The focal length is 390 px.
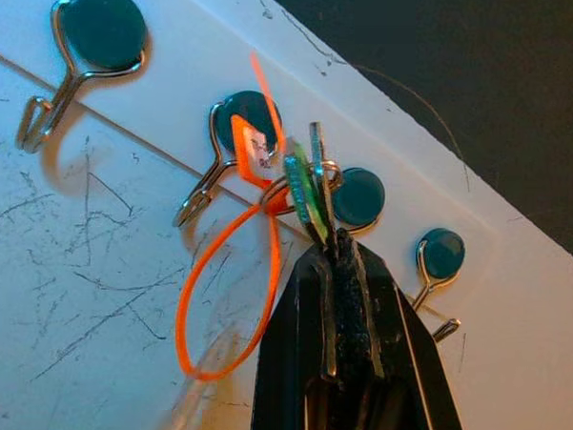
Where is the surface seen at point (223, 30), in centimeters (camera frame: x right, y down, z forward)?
(-2.1, -6.1, 12.7)

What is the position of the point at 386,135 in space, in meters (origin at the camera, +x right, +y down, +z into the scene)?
(0.040, -0.032, 0.153)

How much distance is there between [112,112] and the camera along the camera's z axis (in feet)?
0.401

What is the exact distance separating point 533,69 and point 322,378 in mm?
184

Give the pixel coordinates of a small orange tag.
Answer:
(247, 147)

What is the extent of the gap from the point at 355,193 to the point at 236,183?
44mm

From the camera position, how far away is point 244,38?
0.130 meters

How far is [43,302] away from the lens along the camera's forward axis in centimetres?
12.9

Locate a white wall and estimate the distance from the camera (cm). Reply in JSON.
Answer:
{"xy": [103, 269], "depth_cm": 13.3}

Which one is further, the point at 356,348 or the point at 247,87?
the point at 247,87

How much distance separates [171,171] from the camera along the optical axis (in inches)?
5.20

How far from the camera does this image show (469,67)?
166 mm

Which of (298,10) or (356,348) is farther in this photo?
(298,10)

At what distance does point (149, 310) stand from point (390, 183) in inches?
4.07

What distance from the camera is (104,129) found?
0.124 meters

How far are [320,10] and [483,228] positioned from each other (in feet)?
0.386

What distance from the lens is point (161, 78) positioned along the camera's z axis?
12.3 centimetres

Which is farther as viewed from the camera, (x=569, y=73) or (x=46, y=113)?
(x=569, y=73)

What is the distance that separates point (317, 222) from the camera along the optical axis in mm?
95
